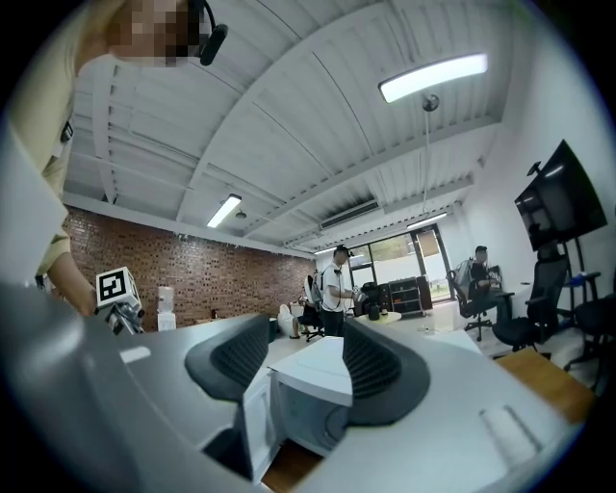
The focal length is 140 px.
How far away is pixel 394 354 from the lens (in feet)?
0.162
